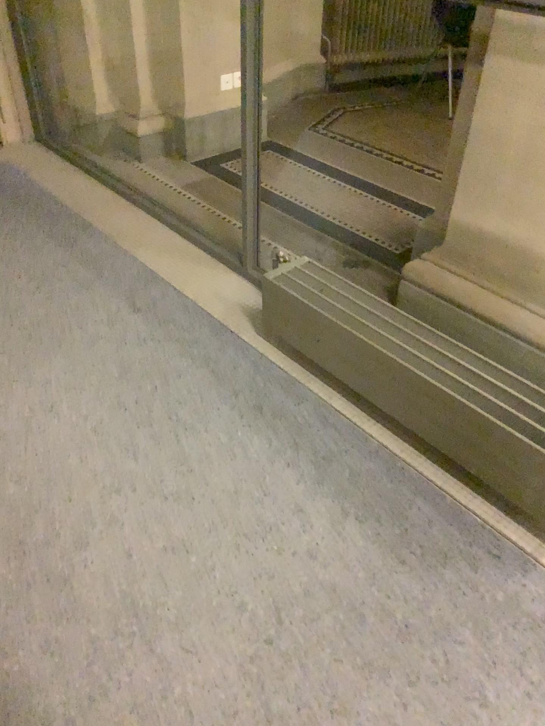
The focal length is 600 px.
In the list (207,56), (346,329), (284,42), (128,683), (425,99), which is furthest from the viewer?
(425,99)

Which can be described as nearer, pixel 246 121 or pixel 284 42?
pixel 246 121

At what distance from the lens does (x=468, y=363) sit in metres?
1.66

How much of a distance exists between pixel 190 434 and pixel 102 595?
1.79ft

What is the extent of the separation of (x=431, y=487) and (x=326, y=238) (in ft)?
4.66

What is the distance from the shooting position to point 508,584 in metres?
1.45

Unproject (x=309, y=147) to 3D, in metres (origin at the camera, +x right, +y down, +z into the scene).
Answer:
(0.24, -1.34, 3.87)

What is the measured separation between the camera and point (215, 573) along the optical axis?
1.46 metres

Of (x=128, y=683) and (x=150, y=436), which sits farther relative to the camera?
(x=150, y=436)

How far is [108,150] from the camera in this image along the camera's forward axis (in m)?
3.56

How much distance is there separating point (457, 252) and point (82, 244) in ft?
5.38

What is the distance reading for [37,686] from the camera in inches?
48.8

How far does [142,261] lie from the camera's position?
263 cm

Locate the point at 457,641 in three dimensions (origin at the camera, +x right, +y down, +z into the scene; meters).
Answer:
(0.41, 0.64, 1.34)

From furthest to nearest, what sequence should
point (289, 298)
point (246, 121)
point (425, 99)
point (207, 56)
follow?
point (425, 99)
point (207, 56)
point (246, 121)
point (289, 298)

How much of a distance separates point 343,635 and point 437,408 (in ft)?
2.02

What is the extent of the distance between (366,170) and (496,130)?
1735mm

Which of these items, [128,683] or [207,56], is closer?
[128,683]

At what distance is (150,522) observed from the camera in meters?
1.57

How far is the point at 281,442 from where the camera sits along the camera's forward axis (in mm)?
1798

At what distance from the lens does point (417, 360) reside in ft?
5.45

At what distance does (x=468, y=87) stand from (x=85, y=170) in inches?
88.8

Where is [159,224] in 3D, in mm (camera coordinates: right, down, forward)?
(-544, -635, 2910)
